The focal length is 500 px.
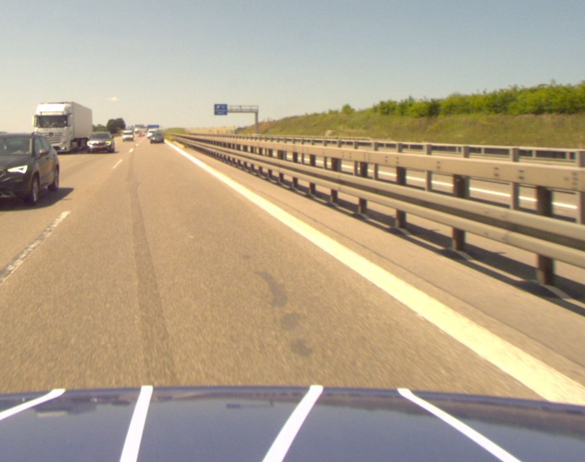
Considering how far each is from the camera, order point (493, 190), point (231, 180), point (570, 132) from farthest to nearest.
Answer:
point (570, 132) → point (231, 180) → point (493, 190)

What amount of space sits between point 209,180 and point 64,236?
28.9 feet

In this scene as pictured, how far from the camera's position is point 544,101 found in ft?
157

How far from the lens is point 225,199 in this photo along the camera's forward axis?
1185cm

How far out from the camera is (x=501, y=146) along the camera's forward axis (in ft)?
149

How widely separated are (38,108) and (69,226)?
29054mm

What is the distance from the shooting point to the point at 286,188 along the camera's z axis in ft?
46.4

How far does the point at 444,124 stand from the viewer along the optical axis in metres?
57.7

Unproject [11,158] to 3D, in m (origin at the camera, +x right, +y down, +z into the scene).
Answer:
(-7.19, -1.71, 11.48)

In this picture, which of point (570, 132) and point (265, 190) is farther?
point (570, 132)

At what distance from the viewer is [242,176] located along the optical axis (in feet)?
57.5

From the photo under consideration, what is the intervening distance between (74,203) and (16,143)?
202 centimetres

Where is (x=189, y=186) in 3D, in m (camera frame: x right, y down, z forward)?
(-3.02, -1.20, 14.35)

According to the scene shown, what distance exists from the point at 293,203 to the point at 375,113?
71055mm

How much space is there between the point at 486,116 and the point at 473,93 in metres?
4.16

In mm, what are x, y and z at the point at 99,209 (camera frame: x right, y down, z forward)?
(-4148, -373, 10241)

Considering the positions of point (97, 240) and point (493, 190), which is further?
point (97, 240)

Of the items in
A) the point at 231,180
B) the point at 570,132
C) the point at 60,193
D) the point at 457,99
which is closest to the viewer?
the point at 60,193

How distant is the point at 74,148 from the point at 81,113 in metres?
5.45

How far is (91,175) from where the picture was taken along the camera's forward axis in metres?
17.3

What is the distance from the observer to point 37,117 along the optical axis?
106 ft

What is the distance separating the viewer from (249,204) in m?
11.1

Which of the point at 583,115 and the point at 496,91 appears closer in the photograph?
the point at 583,115
